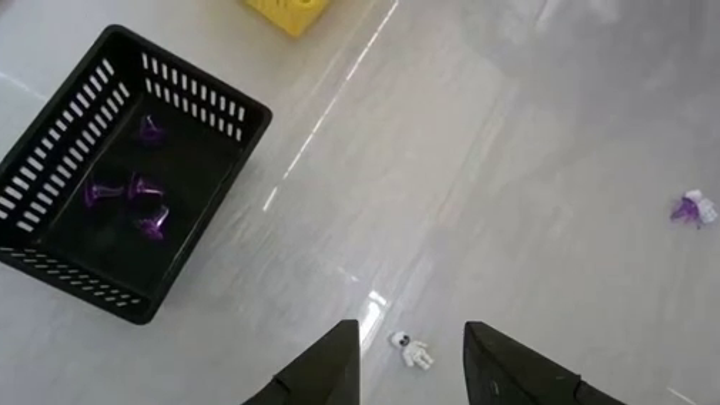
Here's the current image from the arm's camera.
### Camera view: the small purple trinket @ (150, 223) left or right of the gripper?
left

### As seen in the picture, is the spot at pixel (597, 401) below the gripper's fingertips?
yes

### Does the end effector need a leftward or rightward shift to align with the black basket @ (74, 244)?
left

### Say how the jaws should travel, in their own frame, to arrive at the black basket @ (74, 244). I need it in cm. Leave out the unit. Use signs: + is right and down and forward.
(-20.5, 3.6, 18.8)

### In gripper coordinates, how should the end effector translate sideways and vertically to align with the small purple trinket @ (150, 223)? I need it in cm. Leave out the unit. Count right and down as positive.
(-16.2, 2.7)

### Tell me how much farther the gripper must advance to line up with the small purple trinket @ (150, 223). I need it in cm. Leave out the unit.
20.6

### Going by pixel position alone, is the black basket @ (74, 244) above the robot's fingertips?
yes

